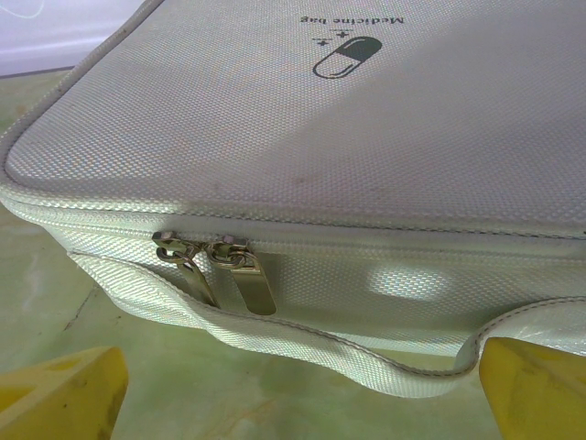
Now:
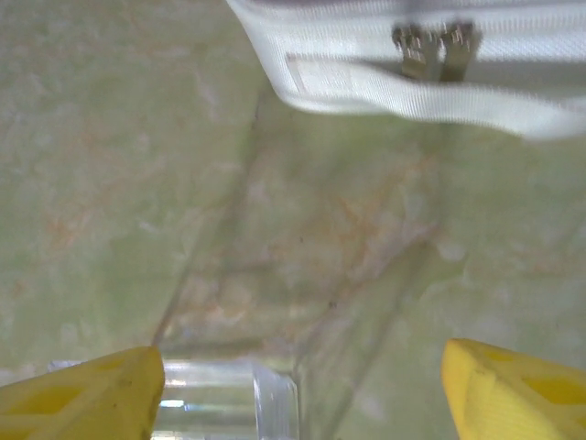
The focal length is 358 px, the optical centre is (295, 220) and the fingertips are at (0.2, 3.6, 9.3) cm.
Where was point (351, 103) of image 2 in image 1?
[169, 313]
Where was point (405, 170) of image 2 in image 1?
[236, 419]
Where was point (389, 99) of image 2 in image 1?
[197, 316]
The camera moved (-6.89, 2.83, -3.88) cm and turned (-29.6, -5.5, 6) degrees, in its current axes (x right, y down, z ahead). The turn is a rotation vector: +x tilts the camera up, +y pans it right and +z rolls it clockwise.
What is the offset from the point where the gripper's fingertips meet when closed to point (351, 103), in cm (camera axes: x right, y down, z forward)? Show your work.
In image 1: (169, 313)
Lens distortion: small
Without the rotation = (169, 313) rotated by (29.6, 5.5, -6) degrees = (208, 135)
Parallax in x = 208 − 351 = -143 px
Pixels from centre = 208 − 295 = -87 px
Depth = (focal length × move right − pixels from centre × move ahead) / parallax = (358 × (-6.89) − (-87) × (-3.88)) / (-143) = (-2466.62 − 337.56) / (-143) = -2804.18 / (-143) = 19.6 cm
Right of the camera = (x − centre x) × depth / focal length = (351 − 295) × 19.6 / 358 = 3.1 cm
Down from the camera = (y − centre y) × depth / focal length = (103 − 220) × 19.6 / 358 = -6.4 cm
Offset = (right, down, depth) − fingertips = (3.1, -6.4, 19.6) − (0.2, 3.6, 9.3) = (2.9, -10.0, 10.3) cm
Between the fingers? no
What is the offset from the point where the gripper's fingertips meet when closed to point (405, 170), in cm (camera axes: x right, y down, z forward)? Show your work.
In image 1: (236, 419)
Lens distortion: small
Without the rotation = (236, 419) rotated by (29.6, 5.5, -6) degrees = (286, 219)
Parallax in x = 286 − 405 = -119 px
Pixels from centre = 286 − 295 = -9 px
Depth = (focal length × move right − pixels from centre × move ahead) / parallax = (358 × (-6.89) − (-9) × (-3.88)) / (-119) = (-2466.62 − 34.92) / (-119) = -2501.54 / (-119) = 21.0 cm
Right of the camera = (x − centre x) × depth / focal length = (405 − 295) × 21.0 / 358 = 6.5 cm
Down from the camera = (y − centre y) × depth / focal length = (170 − 220) × 21.0 / 358 = -2.9 cm
Offset = (right, down, depth) − fingertips = (6.5, -2.9, 21.0) − (0.2, 3.6, 9.3) = (6.3, -6.5, 11.7) cm
Between the fingers? no
